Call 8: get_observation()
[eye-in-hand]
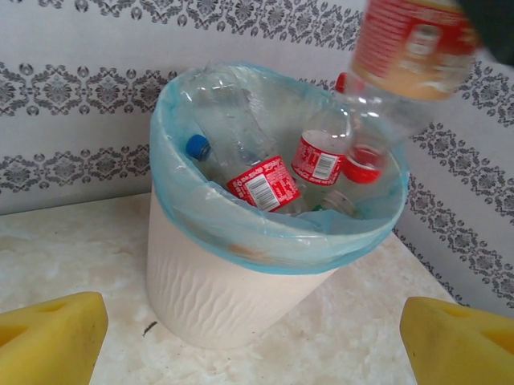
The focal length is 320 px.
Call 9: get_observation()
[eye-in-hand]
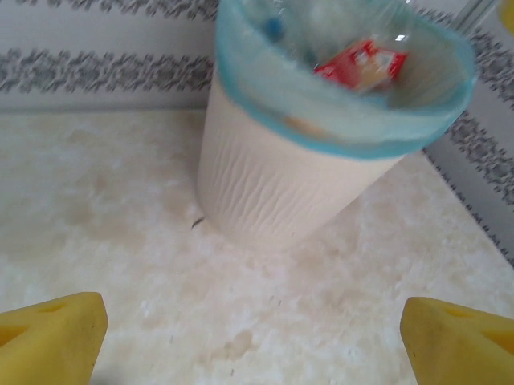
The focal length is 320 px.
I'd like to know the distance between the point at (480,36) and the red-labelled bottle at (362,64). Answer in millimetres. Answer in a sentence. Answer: I'd say 556mm.
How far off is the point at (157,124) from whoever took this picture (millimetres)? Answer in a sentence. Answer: It's 563mm away.
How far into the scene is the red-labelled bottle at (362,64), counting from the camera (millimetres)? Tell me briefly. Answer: Depth: 336mm.
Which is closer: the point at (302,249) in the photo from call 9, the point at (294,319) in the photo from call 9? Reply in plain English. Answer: Going with the point at (294,319) in the photo from call 9.
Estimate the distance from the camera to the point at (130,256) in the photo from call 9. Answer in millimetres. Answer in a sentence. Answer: I'd say 419mm.
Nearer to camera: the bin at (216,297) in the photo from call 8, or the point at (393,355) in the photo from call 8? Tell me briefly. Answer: the bin at (216,297) in the photo from call 8
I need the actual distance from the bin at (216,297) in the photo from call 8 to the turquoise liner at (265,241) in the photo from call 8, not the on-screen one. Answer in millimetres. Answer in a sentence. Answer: It's about 125mm.
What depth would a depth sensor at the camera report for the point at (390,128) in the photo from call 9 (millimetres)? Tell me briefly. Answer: 249mm.
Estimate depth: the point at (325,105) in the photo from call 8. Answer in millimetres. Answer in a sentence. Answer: That's 411mm.
